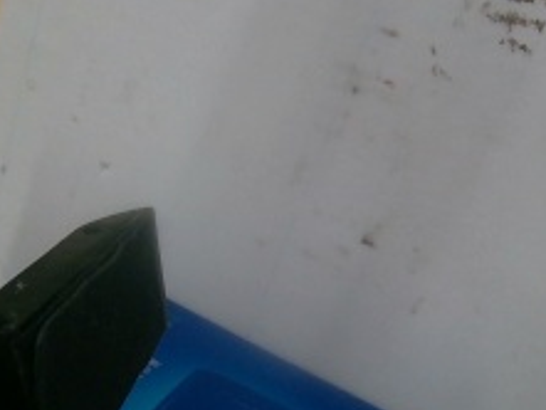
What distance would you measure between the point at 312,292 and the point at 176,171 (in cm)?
9.9

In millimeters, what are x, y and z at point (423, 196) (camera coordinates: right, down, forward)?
(74, -4, 257)

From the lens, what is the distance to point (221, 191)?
29.4 centimetres

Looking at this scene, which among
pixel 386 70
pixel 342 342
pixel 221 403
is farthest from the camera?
pixel 342 342

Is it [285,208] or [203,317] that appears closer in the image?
[285,208]

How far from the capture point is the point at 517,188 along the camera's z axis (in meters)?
0.241

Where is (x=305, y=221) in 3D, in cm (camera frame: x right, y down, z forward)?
(1.7, 0.8, 28.0)

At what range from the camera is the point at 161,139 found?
30.3cm

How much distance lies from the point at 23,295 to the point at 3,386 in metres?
0.012

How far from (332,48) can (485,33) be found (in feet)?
0.240

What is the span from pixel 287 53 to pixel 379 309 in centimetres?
13.9

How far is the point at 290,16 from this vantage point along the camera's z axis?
27.0 centimetres

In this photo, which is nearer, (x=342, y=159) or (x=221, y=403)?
(x=221, y=403)

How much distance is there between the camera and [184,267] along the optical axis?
12.11 inches

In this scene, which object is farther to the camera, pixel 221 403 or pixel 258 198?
pixel 258 198

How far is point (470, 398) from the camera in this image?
0.853 feet

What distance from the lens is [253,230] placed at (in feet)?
0.953

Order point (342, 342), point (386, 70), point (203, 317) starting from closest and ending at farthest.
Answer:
point (386, 70), point (342, 342), point (203, 317)

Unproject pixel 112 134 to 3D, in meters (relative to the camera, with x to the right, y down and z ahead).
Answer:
(-0.088, -0.039, 0.313)

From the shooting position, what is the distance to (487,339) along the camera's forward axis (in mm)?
254

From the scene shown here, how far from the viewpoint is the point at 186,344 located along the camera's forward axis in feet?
0.895

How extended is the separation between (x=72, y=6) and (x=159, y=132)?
8.5cm

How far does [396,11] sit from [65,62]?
0.186m
